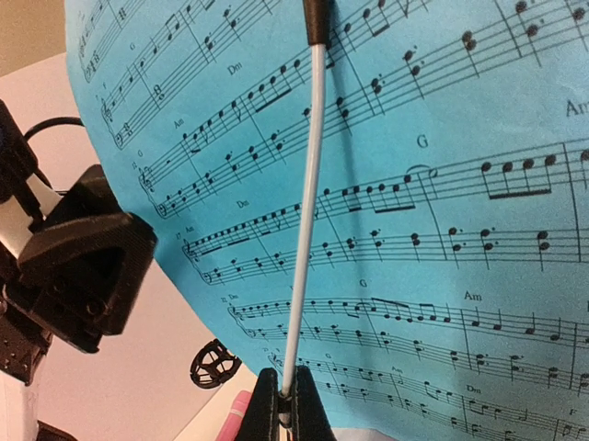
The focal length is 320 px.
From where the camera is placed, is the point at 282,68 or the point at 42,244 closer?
the point at 282,68

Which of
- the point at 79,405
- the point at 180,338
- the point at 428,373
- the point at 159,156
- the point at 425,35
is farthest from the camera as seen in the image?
the point at 180,338

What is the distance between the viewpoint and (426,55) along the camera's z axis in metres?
0.06

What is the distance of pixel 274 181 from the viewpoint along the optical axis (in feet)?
0.33

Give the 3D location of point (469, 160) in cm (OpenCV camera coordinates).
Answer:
(4.4, -1.5, 6.7)

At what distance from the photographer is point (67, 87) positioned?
1.836ft

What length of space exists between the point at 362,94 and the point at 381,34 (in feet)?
0.05

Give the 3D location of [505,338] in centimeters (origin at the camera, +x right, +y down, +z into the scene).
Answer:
(6.7, 3.6, 7.7)

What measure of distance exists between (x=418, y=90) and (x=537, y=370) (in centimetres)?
9.5

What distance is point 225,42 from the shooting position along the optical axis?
8.5cm

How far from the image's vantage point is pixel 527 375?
76mm

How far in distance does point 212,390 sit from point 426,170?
891 millimetres

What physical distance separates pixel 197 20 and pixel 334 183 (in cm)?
6.9

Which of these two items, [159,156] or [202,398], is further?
[202,398]

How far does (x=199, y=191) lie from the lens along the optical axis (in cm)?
12.1

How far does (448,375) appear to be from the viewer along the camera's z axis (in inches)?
3.78

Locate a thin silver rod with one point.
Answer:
(304, 221)

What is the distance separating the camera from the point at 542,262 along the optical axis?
0.06 metres
